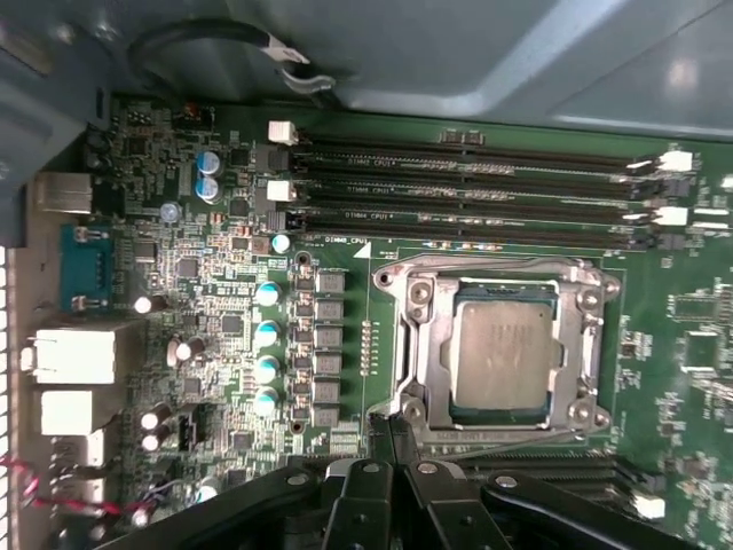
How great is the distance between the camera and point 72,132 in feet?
0.391

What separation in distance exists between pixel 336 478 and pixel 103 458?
10.2 cm

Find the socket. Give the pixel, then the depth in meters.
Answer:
(495,345), 0.179 meters

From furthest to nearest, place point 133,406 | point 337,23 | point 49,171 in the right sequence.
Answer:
point 133,406 > point 49,171 > point 337,23

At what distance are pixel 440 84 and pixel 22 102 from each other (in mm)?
124

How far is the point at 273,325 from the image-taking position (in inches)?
6.81

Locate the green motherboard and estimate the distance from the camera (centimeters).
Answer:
[218,344], 17.7 centimeters

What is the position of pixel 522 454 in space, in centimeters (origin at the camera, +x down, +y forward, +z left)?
(7.2, 19.1, -6.7)

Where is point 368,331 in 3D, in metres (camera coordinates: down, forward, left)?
(0.019, 0.182, -0.002)

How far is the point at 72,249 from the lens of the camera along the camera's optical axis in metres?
0.159

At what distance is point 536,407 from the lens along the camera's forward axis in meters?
0.183

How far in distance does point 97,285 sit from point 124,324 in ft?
0.073

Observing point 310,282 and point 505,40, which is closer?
point 505,40

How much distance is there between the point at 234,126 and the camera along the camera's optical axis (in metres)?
0.172

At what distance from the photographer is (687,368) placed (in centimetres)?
19.7

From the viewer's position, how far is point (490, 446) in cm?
19.0

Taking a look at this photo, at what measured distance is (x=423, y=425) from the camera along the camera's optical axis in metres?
0.181

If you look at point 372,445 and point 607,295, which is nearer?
point 372,445

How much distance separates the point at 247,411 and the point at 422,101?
13.9 centimetres
